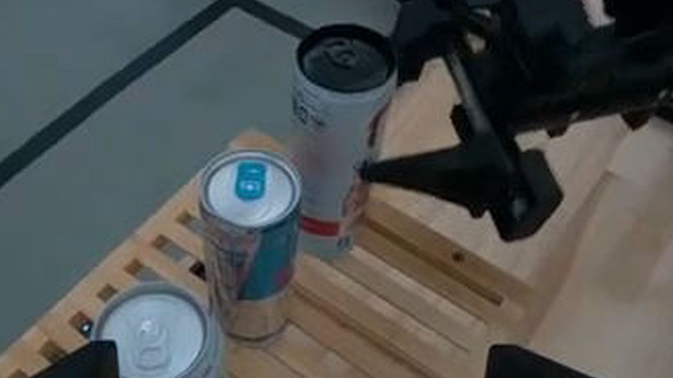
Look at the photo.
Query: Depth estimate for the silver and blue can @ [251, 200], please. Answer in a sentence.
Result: That's 32.9 cm.
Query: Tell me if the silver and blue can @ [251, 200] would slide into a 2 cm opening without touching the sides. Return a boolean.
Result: false
